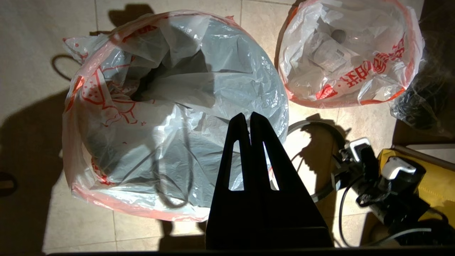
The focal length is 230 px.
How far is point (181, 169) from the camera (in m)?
0.339
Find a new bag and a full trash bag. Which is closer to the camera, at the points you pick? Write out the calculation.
New bag: pixel (170, 117), depth ≈ 34.8 cm
Full trash bag: pixel (348, 53), depth ≈ 41.7 cm
Comparison: 34.8 < 41.7
Closer to the camera: new bag
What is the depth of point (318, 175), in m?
0.687
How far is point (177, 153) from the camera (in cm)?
35.0
